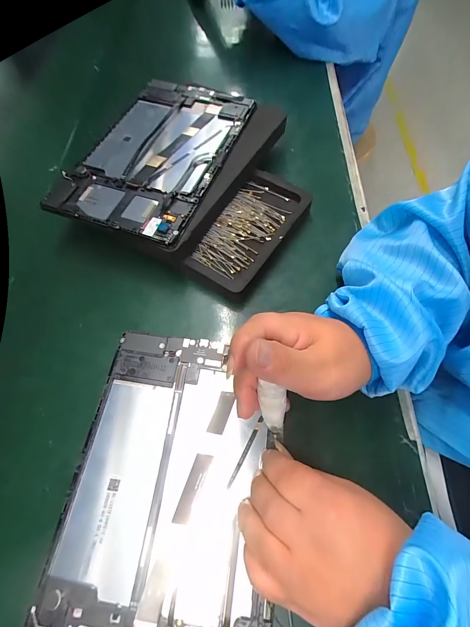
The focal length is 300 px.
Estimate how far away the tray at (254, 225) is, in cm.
32.1
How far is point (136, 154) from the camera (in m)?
0.329
